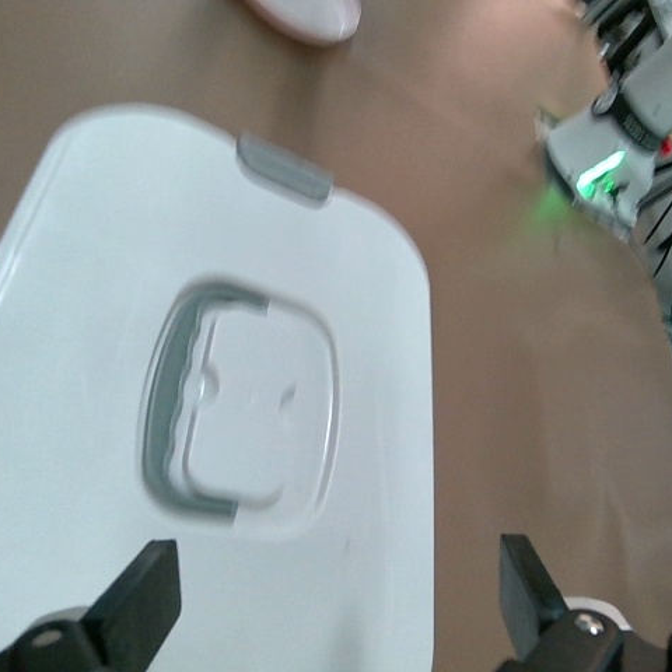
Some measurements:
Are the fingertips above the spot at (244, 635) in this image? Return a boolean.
true

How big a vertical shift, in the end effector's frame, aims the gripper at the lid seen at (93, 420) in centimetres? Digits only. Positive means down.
-2.3

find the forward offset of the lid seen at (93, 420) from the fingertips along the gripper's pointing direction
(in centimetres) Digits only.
6.8

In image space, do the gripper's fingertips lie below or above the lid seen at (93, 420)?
below

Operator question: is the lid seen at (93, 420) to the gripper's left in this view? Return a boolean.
true

